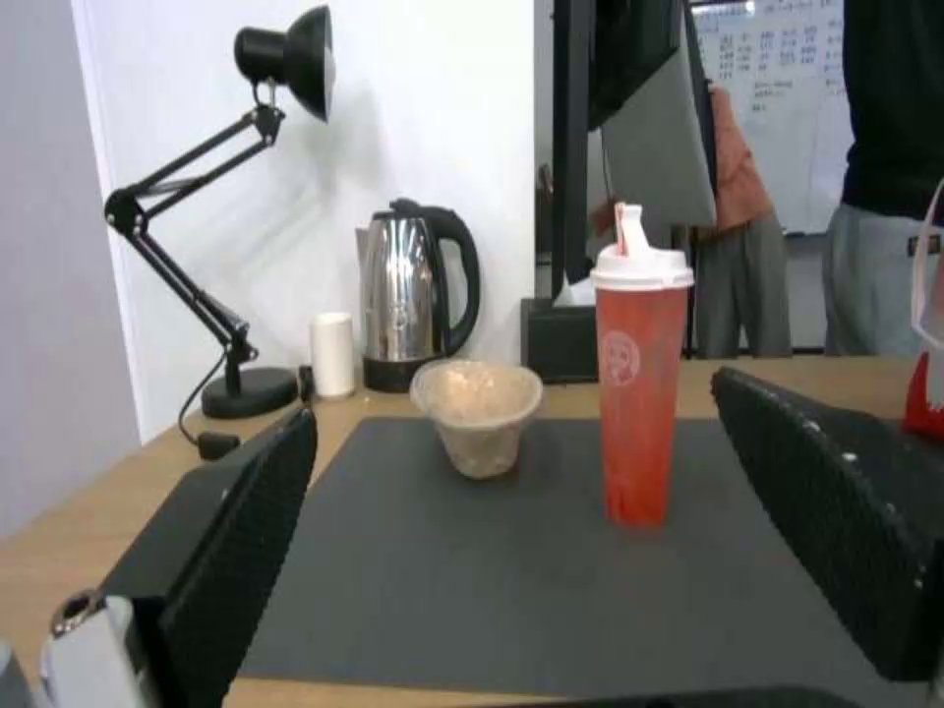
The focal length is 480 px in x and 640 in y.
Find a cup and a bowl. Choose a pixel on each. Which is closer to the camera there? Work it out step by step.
Cup: at (329, 330), depth ~ 75.8 cm
Bowl: at (460, 391), depth ~ 64.4 cm
Depths: 64.4 < 75.8
Closer to the camera: bowl
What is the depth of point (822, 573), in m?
0.09
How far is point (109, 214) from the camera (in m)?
0.70
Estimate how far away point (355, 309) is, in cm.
95.2
